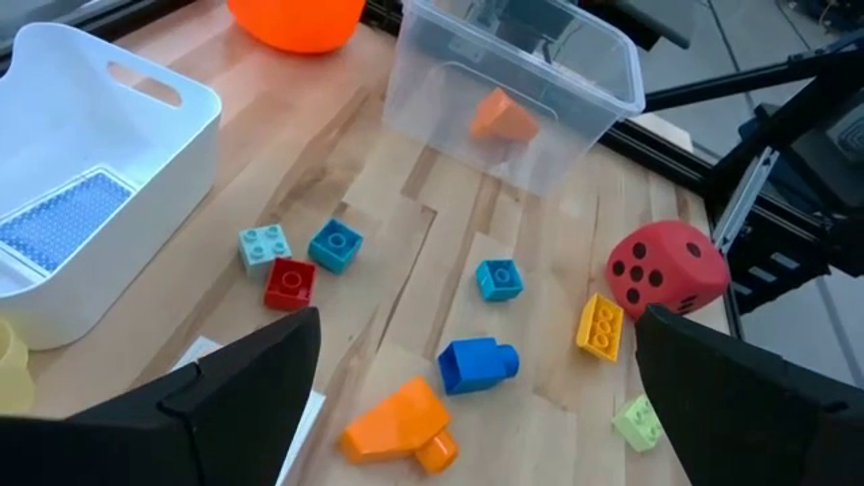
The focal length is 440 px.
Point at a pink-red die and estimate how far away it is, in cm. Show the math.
Location: (667, 270)
Endpoints: (615, 295), (713, 246)
Span in the image = sqrt((713 - 615)^2 + (295 - 246)^2) = 110 px
True span: about 10.5 cm
Distance from the camera = focal length * true span / span in the image = 440 * 10.5 / 110 = 42.0 cm
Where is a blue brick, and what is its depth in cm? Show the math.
Location: (478, 362)
Endpoints: (440, 370), (517, 357)
Span in the image = sqrt((517 - 440)^2 + (370 - 357)^2) = 78 px
True span: about 6.2 cm
Distance from the camera = focal length * true span / span in the image = 440 * 6.2 / 78 = 35.0 cm
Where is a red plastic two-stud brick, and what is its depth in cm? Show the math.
Location: (292, 274)
Endpoints: (268, 281), (311, 290)
Span in the image = sqrt((311 - 268)^2 + (290 - 281)^2) = 44 px
True span: about 3.2 cm
Distance from the camera = focal length * true span / span in the image = 440 * 3.2 / 44 = 32.0 cm
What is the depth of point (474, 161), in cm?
49.6
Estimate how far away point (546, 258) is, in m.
0.462
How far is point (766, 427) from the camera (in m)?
0.067
